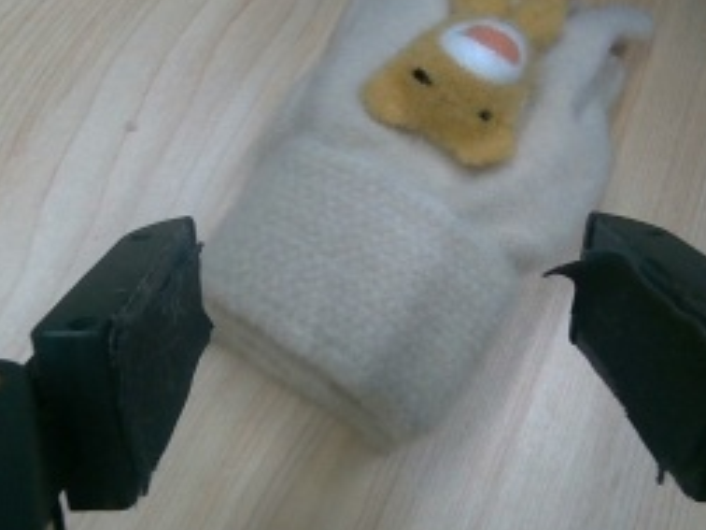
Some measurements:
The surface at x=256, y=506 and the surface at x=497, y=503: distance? 7cm
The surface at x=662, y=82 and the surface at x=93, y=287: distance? 23cm
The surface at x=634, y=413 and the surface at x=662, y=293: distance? 2cm
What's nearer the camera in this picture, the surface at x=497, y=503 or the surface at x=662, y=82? The surface at x=497, y=503
